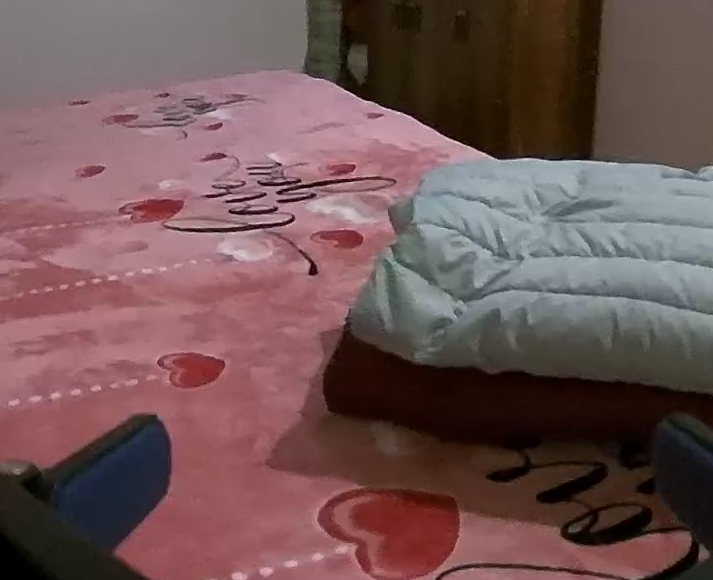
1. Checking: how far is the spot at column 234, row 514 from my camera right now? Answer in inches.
The spot at column 234, row 514 sits 17.1in from the camera.
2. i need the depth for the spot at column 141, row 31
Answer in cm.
The spot at column 141, row 31 has a depth from the camera of 243.8cm.
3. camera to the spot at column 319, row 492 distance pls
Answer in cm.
Relative to the camera, the spot at column 319, row 492 sits at a depth of 45.2cm.
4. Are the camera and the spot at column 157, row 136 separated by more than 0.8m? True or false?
true
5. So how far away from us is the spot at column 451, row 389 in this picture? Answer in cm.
Measured from the camera, the spot at column 451, row 389 is 47.2cm away.
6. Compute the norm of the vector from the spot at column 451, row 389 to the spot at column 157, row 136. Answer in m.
The actual distance between the spot at column 451, row 389 and the spot at column 157, row 136 is close to 0.913m.
